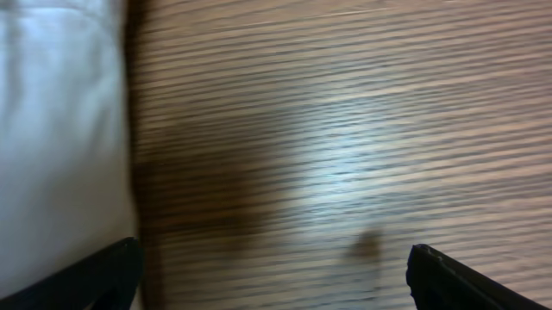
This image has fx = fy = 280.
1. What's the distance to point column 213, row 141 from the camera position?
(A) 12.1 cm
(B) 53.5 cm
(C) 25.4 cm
A
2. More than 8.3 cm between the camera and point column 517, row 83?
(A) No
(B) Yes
B
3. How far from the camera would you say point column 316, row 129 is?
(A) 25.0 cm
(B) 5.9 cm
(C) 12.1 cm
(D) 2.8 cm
C
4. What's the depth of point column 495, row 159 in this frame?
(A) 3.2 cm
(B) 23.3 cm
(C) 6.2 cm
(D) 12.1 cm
D
